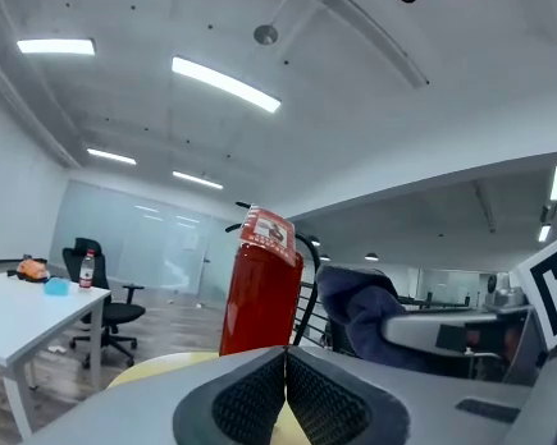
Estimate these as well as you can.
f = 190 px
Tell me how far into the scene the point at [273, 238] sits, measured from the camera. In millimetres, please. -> About 296 millimetres
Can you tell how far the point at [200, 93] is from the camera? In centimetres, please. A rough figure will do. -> About 309 centimetres
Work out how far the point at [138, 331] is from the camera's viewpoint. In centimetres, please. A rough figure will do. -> About 187 centimetres
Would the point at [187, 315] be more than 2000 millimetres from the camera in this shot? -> Yes
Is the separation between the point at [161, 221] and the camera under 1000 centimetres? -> Yes
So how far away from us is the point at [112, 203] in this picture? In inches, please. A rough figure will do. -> About 176 inches
